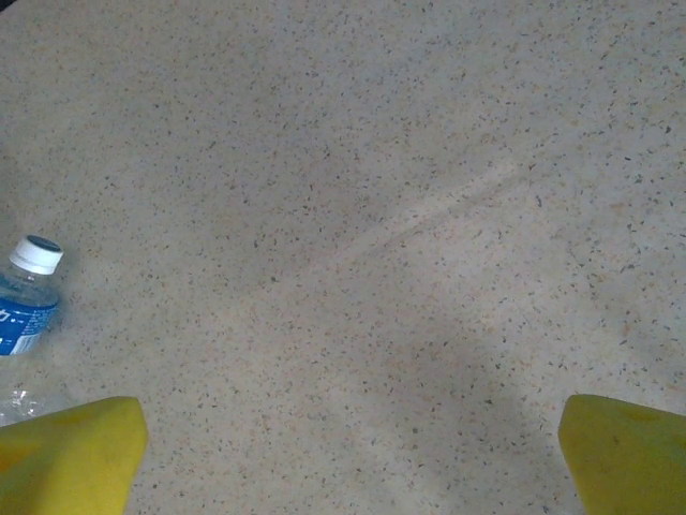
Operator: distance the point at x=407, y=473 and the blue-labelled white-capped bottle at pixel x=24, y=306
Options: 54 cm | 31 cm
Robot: 31 cm
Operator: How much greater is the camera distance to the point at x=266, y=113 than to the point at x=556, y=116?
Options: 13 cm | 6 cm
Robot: 6 cm
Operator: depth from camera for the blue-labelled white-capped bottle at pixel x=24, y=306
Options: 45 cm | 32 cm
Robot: 32 cm
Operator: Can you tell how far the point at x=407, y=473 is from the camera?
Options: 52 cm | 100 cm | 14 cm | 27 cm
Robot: 27 cm
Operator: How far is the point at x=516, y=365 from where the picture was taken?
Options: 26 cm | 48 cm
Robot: 26 cm
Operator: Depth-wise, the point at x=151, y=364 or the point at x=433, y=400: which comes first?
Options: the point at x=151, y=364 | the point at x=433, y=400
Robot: the point at x=433, y=400
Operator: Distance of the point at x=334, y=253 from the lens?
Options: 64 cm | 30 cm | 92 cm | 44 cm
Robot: 30 cm
